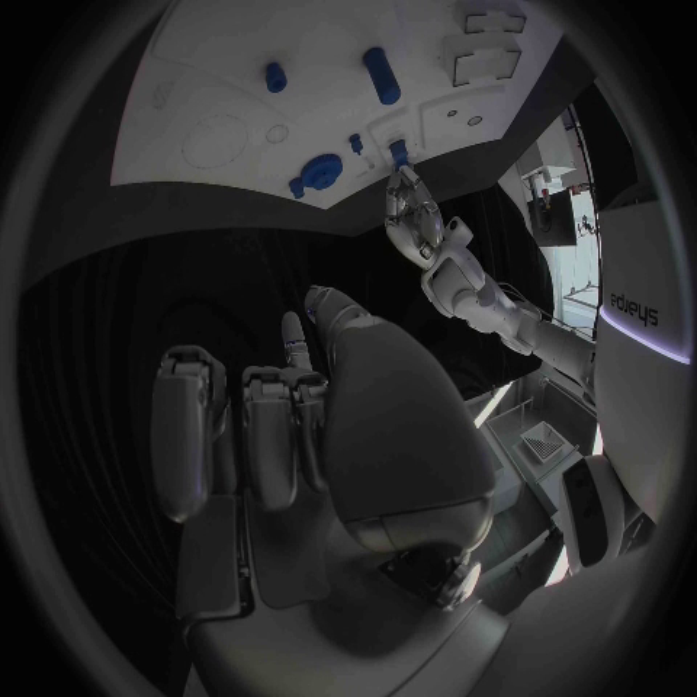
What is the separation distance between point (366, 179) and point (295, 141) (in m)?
0.198

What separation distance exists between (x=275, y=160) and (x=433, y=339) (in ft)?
3.555

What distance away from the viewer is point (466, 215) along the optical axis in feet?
3.367

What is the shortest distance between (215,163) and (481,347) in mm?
1437

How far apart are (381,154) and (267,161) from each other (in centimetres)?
17.5

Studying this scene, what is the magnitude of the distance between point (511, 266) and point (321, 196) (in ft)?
5.102

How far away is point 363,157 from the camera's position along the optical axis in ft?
0.805

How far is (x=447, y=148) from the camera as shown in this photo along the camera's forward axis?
24.9 cm

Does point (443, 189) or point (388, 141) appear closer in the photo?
point (388, 141)

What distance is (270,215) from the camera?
328 mm

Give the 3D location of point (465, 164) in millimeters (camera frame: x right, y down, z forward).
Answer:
(281, -339, 327)

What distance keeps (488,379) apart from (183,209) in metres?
1.620

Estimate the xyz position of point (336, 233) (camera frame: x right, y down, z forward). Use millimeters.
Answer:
(-30, -340, 683)

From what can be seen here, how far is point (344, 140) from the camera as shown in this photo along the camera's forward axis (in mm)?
193

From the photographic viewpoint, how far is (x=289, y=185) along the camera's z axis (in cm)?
24.4

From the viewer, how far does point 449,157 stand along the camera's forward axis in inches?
11.32

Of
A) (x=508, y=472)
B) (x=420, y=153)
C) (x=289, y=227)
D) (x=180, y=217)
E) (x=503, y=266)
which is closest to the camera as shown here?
(x=180, y=217)

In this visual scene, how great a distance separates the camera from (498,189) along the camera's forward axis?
3.293 feet

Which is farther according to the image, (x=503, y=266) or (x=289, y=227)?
(x=503, y=266)

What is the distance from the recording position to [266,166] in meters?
0.187

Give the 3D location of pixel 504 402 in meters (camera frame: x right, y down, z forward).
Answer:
(2.184, 0.613, 2.094)

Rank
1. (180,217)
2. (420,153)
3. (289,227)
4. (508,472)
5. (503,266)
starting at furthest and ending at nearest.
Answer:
(508,472)
(503,266)
(289,227)
(420,153)
(180,217)
